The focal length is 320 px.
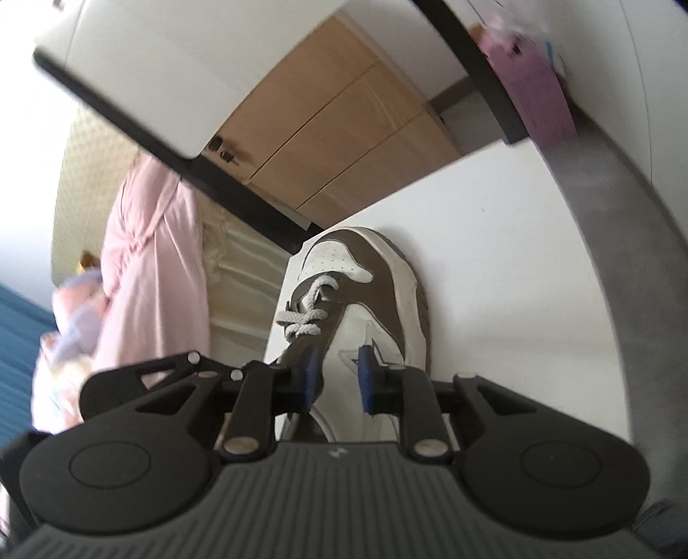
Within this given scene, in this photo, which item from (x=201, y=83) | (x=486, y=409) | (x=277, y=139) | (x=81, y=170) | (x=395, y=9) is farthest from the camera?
(x=81, y=170)

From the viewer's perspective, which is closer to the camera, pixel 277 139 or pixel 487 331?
pixel 487 331

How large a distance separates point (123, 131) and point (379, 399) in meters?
0.405

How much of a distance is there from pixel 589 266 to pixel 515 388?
92mm

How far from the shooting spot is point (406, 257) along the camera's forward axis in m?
0.283

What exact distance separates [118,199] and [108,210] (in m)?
0.586

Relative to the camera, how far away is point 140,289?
0.548 m

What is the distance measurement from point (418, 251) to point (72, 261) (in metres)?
1.939

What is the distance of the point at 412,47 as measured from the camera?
82.2 cm

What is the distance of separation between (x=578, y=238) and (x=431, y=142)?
533 mm

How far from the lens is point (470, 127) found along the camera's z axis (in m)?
0.865

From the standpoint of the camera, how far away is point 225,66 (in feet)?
0.781

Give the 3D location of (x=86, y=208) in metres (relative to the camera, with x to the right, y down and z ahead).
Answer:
(-1.108, -0.308, 1.096)

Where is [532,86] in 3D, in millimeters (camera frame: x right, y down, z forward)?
(421, -408, 499)

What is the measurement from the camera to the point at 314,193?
29.62 inches

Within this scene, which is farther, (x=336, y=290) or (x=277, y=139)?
(x=277, y=139)

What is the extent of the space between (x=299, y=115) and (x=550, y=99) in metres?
0.556

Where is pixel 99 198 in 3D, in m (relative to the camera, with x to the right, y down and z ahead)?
(-0.991, -0.332, 1.058)

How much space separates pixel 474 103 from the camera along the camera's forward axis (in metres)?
0.886

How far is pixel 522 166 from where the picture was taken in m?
0.226

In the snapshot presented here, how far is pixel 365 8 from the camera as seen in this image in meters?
0.722

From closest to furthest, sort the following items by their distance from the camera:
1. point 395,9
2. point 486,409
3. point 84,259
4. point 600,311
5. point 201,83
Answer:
point 486,409, point 600,311, point 201,83, point 395,9, point 84,259

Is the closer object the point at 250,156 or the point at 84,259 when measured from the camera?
the point at 250,156
